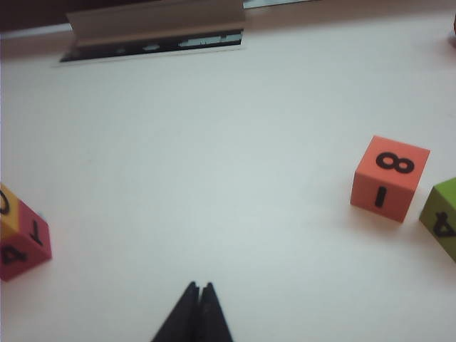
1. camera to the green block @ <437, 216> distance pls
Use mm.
Measured from the camera, the green block @ <437, 216> is 278 mm away.
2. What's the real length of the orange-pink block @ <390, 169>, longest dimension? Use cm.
The estimated length of the orange-pink block @ <390, 169> is 7.0 cm.
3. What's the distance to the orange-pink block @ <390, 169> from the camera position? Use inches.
The camera sees the orange-pink block @ <390, 169> at a depth of 11.4 in.
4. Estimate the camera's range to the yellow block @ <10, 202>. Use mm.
From where the picture was taken, the yellow block @ <10, 202> is about 327 mm away.
